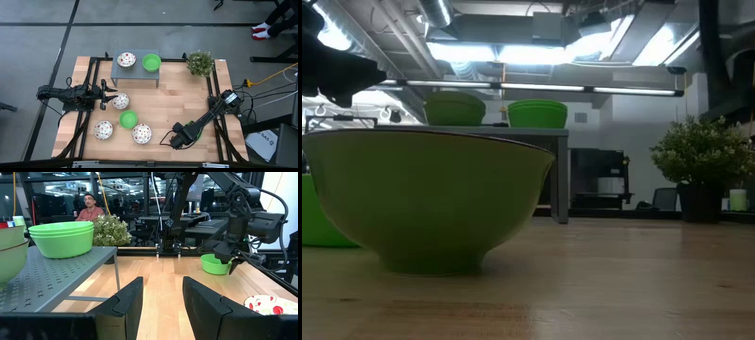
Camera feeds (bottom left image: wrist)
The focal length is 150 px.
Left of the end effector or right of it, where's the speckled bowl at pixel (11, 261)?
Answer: Left.
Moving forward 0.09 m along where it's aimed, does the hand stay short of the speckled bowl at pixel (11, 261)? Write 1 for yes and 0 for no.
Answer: 0
